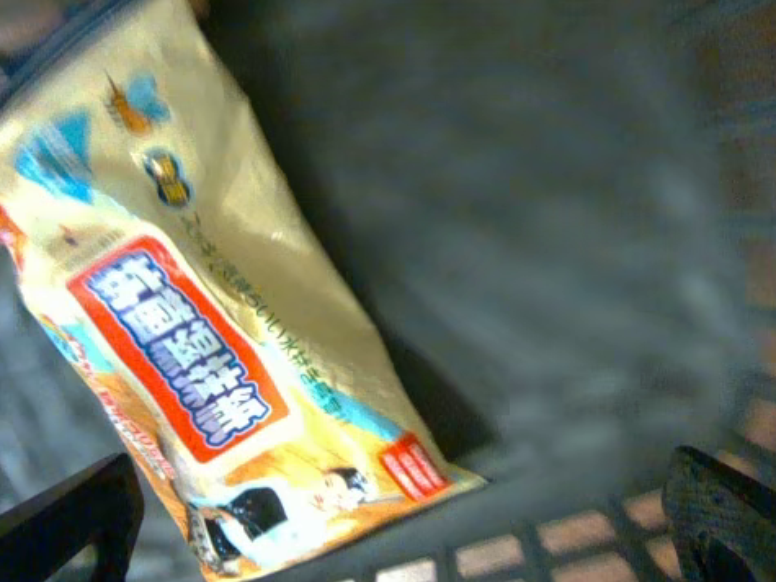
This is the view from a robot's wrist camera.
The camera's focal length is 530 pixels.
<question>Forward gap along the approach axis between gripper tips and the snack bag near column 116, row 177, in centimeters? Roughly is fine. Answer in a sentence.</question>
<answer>The forward offset of the snack bag near column 116, row 177 from the gripper's fingertips along the approach axis is 10 centimeters.</answer>
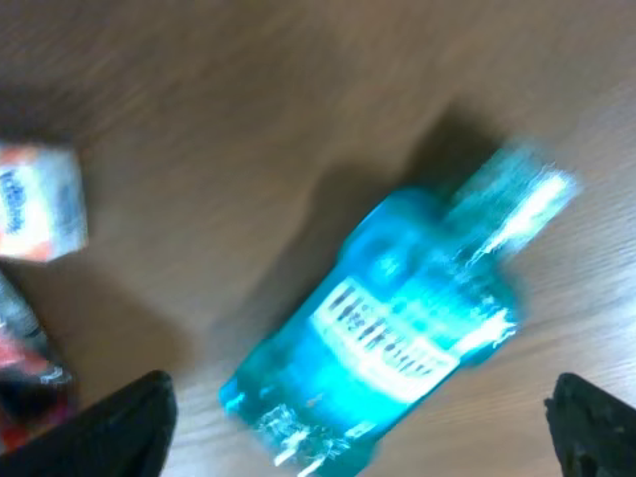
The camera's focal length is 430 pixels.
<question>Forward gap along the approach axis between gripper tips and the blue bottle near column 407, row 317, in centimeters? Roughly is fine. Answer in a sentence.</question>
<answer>The forward offset of the blue bottle near column 407, row 317 from the gripper's fingertips along the approach axis is 7 centimeters.</answer>
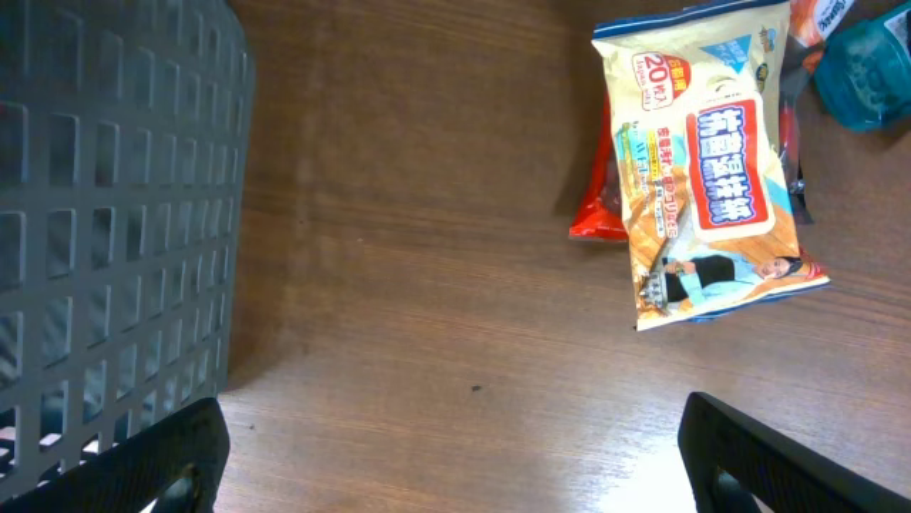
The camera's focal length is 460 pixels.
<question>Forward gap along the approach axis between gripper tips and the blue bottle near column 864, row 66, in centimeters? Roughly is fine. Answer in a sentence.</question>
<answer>The forward offset of the blue bottle near column 864, row 66 from the gripper's fingertips along the approach axis is 30 centimeters.</answer>
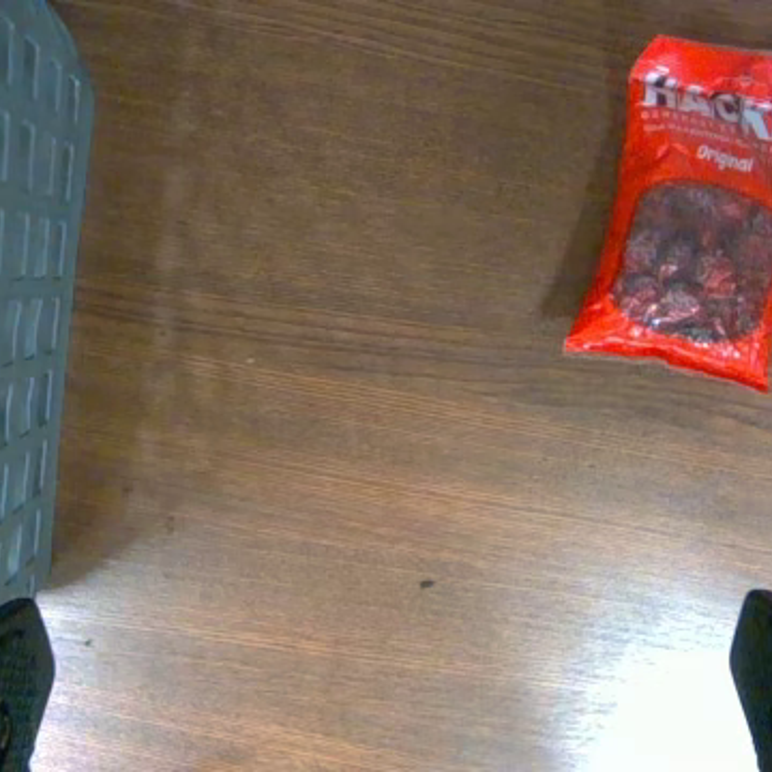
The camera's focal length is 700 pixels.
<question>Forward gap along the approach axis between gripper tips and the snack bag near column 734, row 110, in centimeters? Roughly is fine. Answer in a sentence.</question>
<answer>The forward offset of the snack bag near column 734, row 110 from the gripper's fingertips along the approach axis is 30 centimeters.</answer>
